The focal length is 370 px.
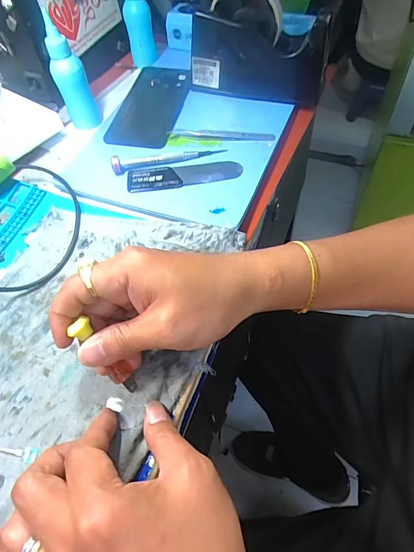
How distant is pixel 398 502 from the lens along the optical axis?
38.6 cm

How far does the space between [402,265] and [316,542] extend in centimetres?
32.3

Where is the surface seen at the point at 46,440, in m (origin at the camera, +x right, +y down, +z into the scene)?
(-0.110, 0.113, 0.253)

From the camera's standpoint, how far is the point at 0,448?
252 mm

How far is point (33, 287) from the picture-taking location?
1.054 ft

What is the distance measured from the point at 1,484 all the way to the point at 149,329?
0.14 m

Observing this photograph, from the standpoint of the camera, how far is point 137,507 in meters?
0.18

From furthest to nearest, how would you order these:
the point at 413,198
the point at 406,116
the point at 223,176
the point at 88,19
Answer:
the point at 413,198 > the point at 406,116 > the point at 88,19 > the point at 223,176

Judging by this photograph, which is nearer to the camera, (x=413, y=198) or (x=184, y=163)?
(x=184, y=163)

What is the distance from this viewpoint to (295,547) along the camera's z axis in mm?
399

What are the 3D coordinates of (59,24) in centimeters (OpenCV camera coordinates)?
(-17.4, -29.7, 43.5)

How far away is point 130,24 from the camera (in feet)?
1.59

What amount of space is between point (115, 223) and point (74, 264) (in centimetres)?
5.5

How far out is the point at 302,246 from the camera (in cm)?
27.9

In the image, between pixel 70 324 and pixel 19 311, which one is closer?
pixel 70 324

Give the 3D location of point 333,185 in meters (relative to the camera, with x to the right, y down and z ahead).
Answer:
(0.522, -0.373, 1.522)

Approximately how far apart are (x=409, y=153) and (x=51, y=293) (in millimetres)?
994

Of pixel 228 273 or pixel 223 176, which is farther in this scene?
pixel 223 176

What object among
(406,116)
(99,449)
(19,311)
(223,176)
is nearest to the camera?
(99,449)

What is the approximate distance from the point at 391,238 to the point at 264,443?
2.485 feet

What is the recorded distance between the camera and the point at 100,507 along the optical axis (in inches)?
7.08

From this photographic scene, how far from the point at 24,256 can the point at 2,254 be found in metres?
0.02

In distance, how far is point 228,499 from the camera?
8.06 inches
